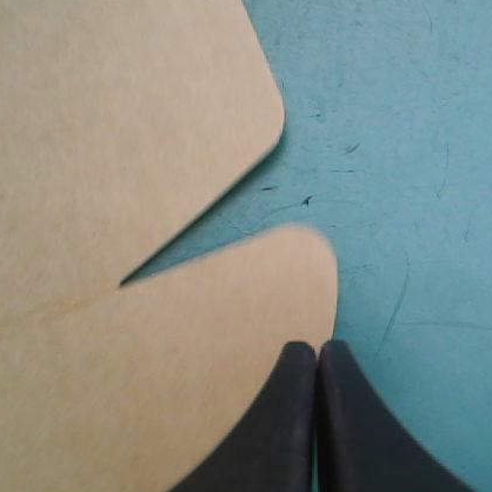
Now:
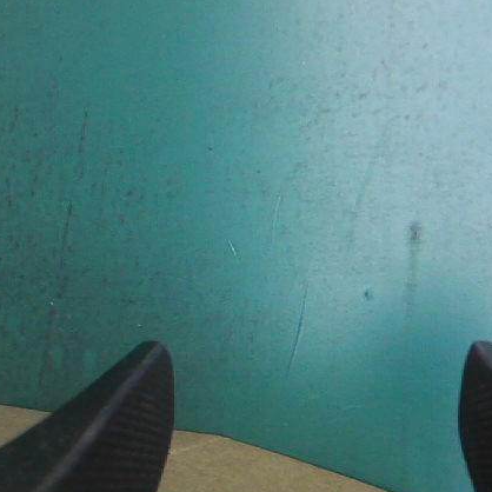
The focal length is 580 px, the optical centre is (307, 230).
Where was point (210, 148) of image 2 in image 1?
out of view
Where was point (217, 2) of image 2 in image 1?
out of view
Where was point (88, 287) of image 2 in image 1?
out of view
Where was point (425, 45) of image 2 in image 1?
out of view
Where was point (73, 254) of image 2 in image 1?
out of view
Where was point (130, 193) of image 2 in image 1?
out of view
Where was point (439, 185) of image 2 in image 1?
out of view
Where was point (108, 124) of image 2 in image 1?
out of view
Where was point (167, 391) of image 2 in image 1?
on the gripper
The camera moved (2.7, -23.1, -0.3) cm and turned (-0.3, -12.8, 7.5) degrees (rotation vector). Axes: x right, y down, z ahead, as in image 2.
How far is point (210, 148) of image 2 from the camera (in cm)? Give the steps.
Match in image 1: out of view, so can't triangulate
Depth by eye ≈ 31.6 cm
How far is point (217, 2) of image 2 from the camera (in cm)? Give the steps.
Match in image 1: out of view, so can't triangulate
Depth by eye ≈ 32.6 cm
